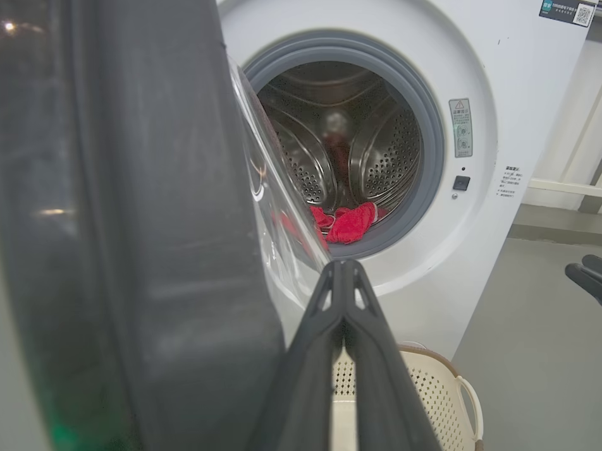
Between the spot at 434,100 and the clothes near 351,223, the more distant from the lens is the clothes near 351,223.
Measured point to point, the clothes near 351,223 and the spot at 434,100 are 24 cm apart.
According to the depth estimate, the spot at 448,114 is 38 cm from the camera.
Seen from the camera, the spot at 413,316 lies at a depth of 54 cm.
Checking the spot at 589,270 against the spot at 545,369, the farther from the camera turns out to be the spot at 545,369.
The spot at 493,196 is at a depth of 41 cm.
